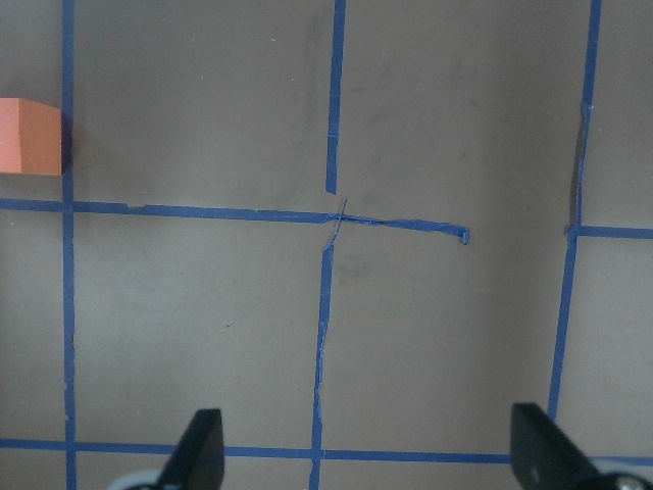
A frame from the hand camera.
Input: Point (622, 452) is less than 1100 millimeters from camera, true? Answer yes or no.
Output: yes
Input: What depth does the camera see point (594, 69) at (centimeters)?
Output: 44.5 centimeters
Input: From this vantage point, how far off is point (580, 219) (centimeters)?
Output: 46.1 centimeters
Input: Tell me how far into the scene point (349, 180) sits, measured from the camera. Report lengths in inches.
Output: 17.7 inches
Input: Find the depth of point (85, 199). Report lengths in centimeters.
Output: 44.4 centimeters
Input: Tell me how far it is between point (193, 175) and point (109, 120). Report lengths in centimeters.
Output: 9.0 centimeters
